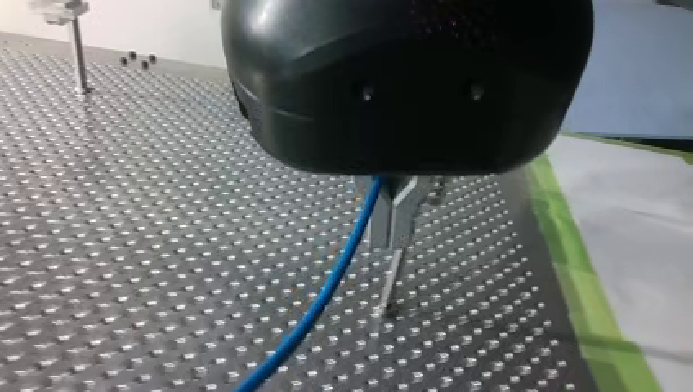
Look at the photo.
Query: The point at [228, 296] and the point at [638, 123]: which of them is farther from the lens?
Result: The point at [638, 123]
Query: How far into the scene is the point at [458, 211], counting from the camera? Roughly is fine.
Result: 52 centimetres
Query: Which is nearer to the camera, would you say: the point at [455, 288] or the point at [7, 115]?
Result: The point at [455, 288]
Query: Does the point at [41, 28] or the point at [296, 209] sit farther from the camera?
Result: The point at [41, 28]
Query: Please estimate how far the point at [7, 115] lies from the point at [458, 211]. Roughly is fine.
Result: 50 centimetres
